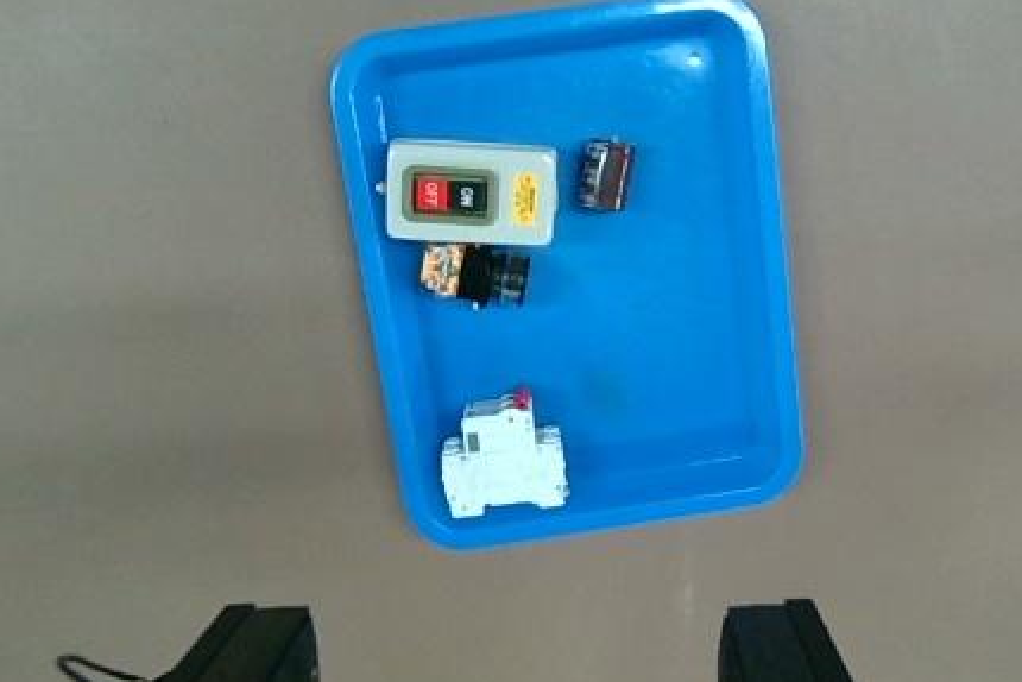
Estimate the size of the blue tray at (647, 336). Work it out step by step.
Physical size: about 32.9 cm
Edge pixels: (540, 13), (608, 527)
Size in pixels = sqrt((608 - 540)^2 + (527 - 13)^2) = 518 px
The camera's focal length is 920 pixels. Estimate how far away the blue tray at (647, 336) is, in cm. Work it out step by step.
Depth = focal length * physical size / size in pixels = 920 * 32.9 / 518 = 58.4 cm
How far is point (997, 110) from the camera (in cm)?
59.7
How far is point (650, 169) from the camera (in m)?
0.593
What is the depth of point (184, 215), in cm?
58.2
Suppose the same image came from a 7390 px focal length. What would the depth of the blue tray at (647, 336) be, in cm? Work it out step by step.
Depth = focal length * physical size / size in pixels = 7390 * 32.9 / 518 = 469.4 cm
